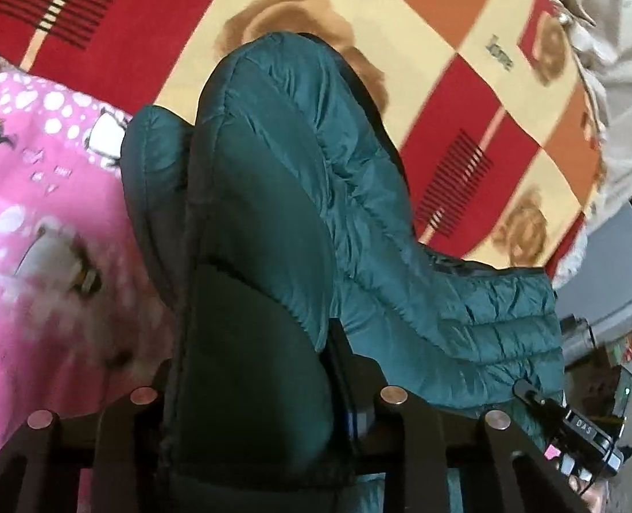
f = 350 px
1. Which is further into the scene, the dark teal quilted puffer jacket at x=271, y=174 or the surface at x=430, y=203?
The surface at x=430, y=203.
2. Where along the depth axis is the surface at x=445, y=145, counting from the camera?
42.6 centimeters.
3. Would the surface at x=517, y=209 be more than 83 centimeters from the camera in this shot? Yes or no?
No.
